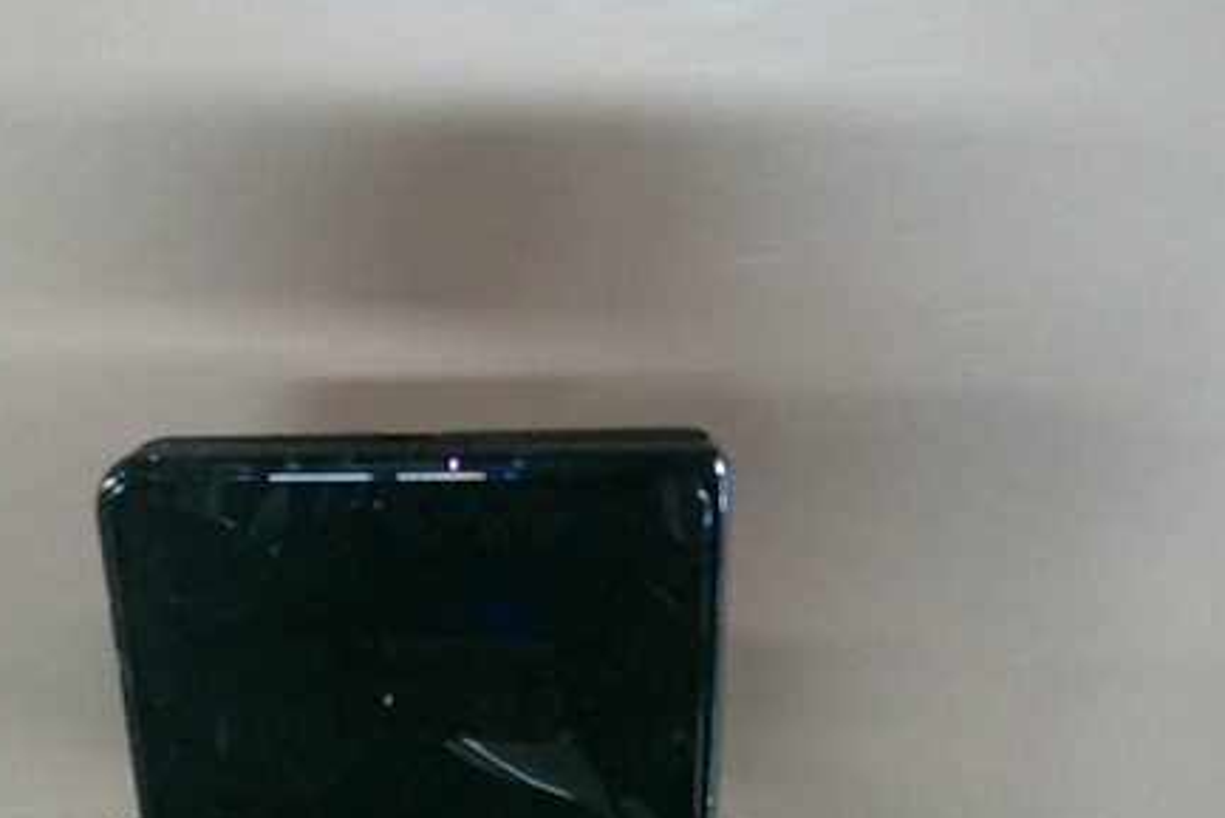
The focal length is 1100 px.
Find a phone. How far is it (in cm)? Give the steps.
Pixel: (417, 658)
Edge pixels: (140, 788), (711, 788)
Size in pixels = 711 - 140 = 571 px
True size ~ 6.9 cm
Distance = focal length * true size / size in pixels = 1100 * 6.9 / 571 = 13.3 cm
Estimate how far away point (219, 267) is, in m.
0.18
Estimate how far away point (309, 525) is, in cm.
12.2
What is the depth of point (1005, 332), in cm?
17.7
